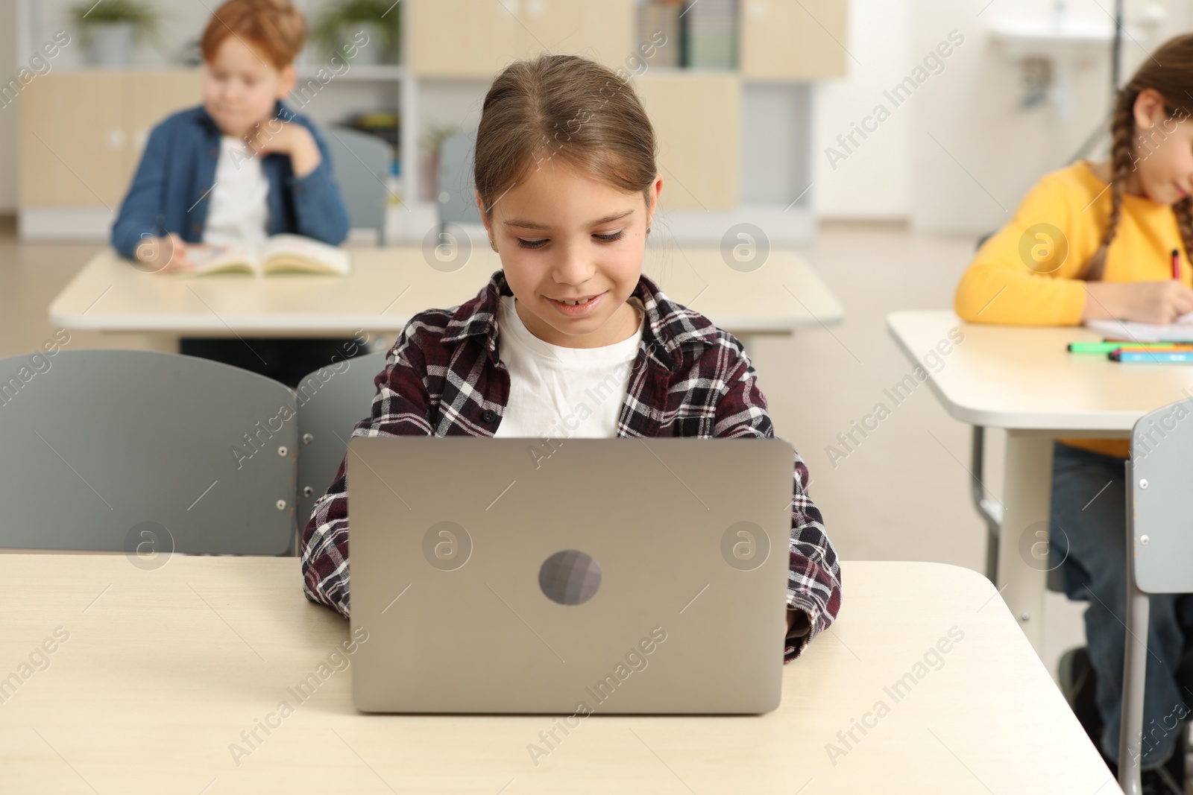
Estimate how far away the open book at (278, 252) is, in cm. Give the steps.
Edges: (186, 254), (348, 254)
Physical size ≈ 27.0 cm
Size in pixels = 348 - 186 = 162 px
Focal length ≈ 2720 px
Depth = focal length · physical size / size in pixels = 2720 · 27.0 / 162 = 453.3 cm
